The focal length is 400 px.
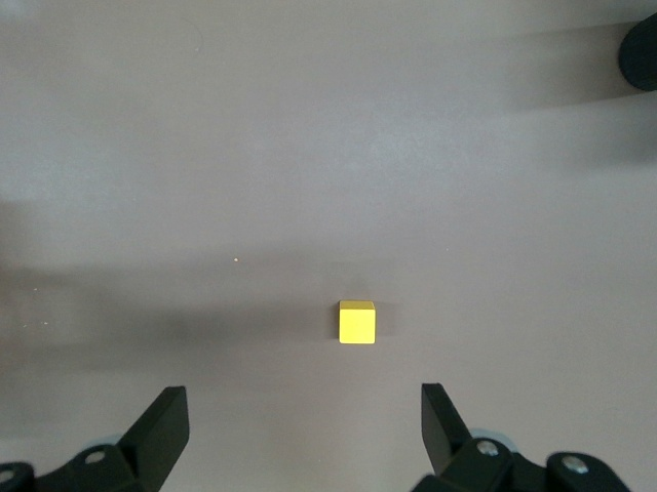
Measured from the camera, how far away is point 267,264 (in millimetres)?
584

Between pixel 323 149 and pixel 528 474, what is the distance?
50.4 centimetres

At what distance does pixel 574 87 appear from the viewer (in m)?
0.544

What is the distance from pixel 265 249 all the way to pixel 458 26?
410mm

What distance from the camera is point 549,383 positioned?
59.9cm

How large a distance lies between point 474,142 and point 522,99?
0.086 metres

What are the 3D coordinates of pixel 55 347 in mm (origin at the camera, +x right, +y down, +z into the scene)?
(-424, 155, 606)

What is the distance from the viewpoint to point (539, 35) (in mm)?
536

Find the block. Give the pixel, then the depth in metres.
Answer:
[357, 323], 0.540 metres

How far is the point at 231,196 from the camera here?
0.572 metres

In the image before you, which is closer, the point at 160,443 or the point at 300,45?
the point at 160,443

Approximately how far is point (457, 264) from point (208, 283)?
0.367 meters

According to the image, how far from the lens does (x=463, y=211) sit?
22.39 inches

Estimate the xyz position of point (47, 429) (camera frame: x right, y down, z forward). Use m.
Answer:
(-0.448, 0.289, 0.622)

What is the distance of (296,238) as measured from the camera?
0.579 m

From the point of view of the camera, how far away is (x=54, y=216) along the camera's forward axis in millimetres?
580

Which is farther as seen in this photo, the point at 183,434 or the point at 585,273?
the point at 585,273

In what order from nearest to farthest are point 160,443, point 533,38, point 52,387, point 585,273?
point 160,443
point 533,38
point 585,273
point 52,387
